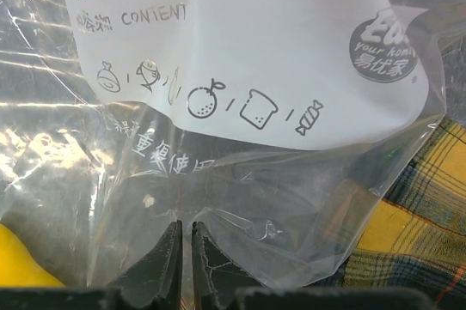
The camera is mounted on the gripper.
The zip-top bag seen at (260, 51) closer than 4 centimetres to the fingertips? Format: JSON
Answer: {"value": false}
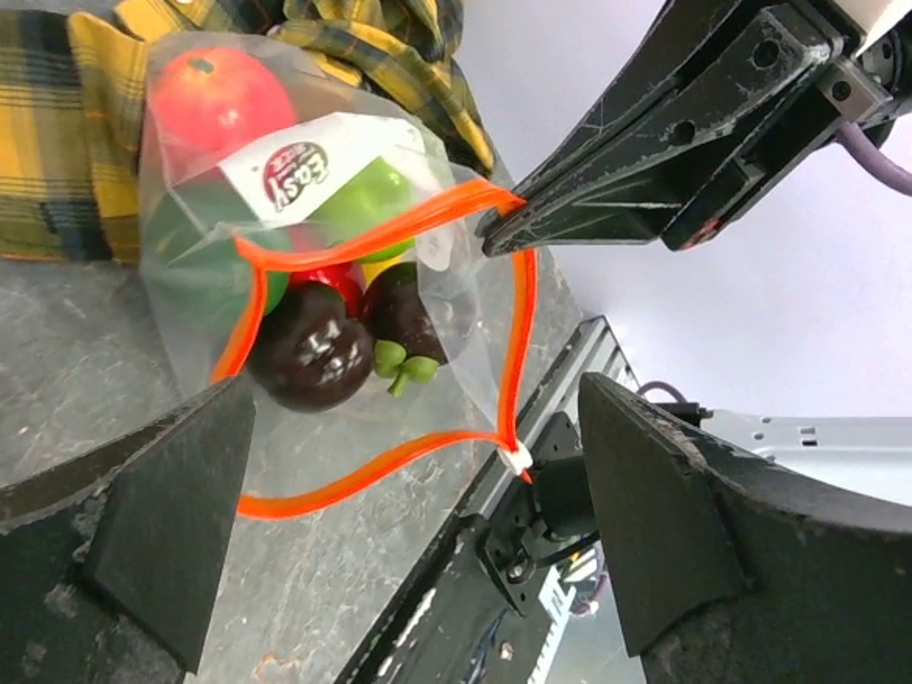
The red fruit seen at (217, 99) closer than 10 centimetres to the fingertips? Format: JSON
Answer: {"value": false}
